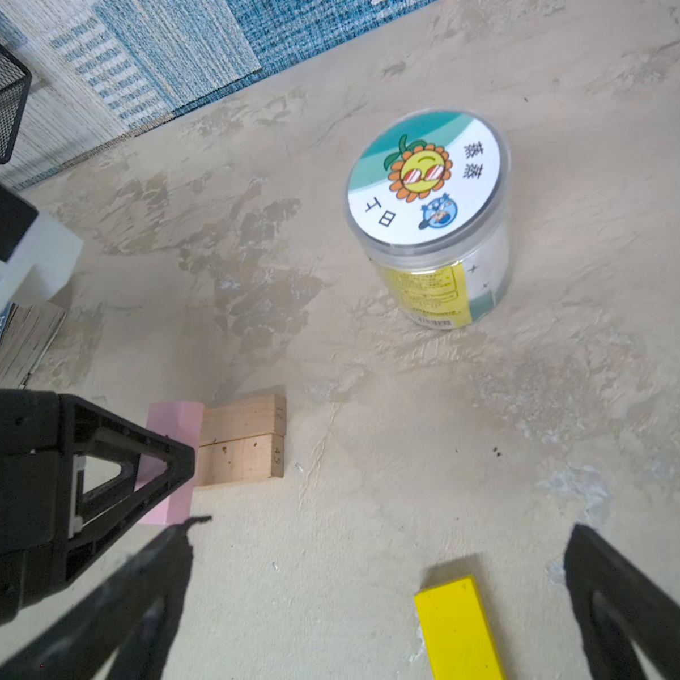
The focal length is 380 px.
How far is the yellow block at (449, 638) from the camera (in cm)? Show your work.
Real span ≈ 3.0 cm
Endpoints: (426, 646), (488, 627)
Span in the image = sqrt((488 - 426)^2 + (646 - 627)^2) = 65 px
Depth = focal length * real span / span in the image = 380 * 3.0 / 65 = 17.5 cm
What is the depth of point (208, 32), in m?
0.42
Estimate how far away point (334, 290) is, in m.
0.29
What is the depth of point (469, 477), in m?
0.21
